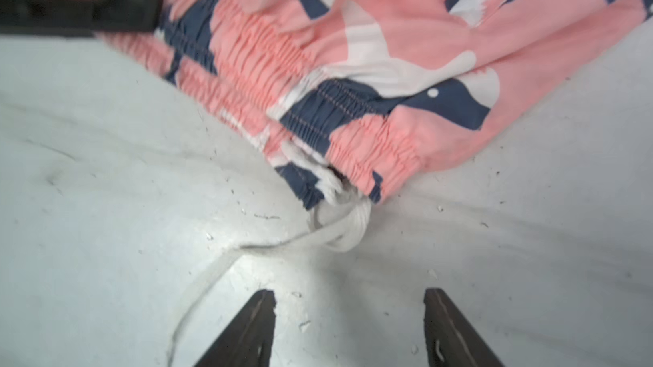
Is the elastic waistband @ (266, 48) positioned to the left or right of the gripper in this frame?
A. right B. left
B. left
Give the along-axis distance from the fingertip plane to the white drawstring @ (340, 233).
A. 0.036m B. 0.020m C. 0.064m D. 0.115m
A. 0.036m
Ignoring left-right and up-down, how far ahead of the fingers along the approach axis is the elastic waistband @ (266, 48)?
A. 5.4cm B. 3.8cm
A. 5.4cm
